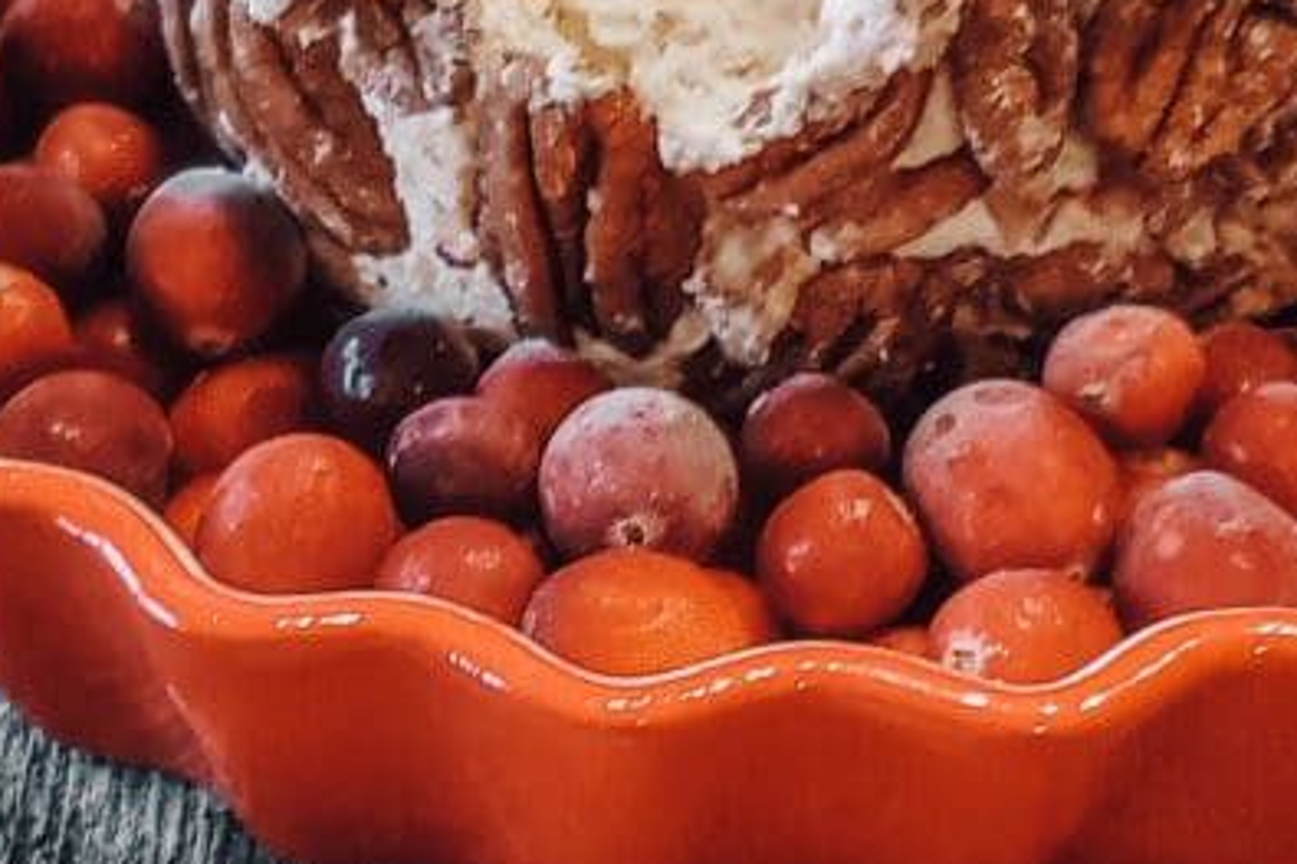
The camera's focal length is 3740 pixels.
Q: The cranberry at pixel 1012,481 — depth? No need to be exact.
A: Looking through the camera, the cranberry at pixel 1012,481 is about 27 cm away.
